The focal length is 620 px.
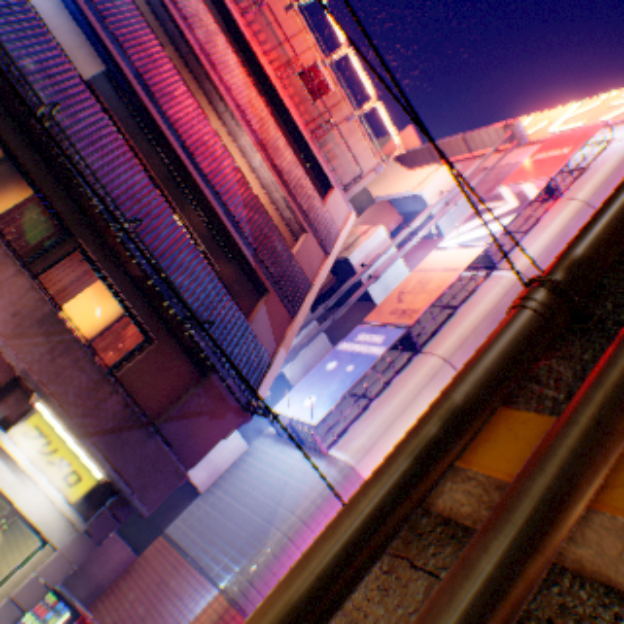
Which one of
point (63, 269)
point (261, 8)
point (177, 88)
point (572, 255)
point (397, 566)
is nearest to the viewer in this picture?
point (397, 566)

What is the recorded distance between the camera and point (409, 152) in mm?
33511

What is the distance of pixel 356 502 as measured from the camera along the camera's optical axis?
219 centimetres

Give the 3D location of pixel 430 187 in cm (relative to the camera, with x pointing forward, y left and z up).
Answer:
(2520, -485, 519)

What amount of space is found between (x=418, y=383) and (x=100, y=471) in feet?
31.1

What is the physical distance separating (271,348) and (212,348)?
233cm

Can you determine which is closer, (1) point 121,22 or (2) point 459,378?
(2) point 459,378

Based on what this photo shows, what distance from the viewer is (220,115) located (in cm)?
1941

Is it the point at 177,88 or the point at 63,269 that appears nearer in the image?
the point at 63,269

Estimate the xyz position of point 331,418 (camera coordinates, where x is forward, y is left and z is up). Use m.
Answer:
(19.72, -0.59, -3.25)

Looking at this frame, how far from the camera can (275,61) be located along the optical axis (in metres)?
22.5

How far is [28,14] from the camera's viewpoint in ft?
40.8

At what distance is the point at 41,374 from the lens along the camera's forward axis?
12.0 meters

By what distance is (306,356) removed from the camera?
22.2 meters

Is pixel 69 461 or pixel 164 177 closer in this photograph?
pixel 69 461

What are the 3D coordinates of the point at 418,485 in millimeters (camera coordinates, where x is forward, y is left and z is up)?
(2221, -372, -593)

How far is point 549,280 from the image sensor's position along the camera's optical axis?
2.66m

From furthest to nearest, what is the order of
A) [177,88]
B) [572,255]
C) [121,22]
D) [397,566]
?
[177,88], [121,22], [572,255], [397,566]

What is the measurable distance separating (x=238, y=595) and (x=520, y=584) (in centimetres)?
1558

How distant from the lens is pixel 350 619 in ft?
7.54

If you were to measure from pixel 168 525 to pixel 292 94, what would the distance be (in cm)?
1561

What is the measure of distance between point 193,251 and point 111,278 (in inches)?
76.5

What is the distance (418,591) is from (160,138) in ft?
50.9
